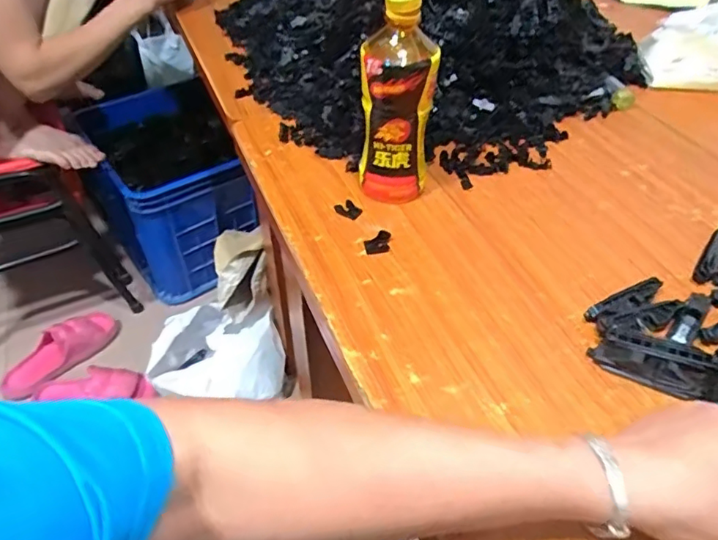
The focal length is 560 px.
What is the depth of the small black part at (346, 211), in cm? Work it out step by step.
Edges: (336, 204), (355, 220)
True size ~ 2.4 cm
Apparent size = sqrt((355 - 336)**2 + (220 - 204)**2) = 25 px
Distance from the camera = focal length * true size / apparent size = 560 * 2.4 / 25 = 53.8 cm
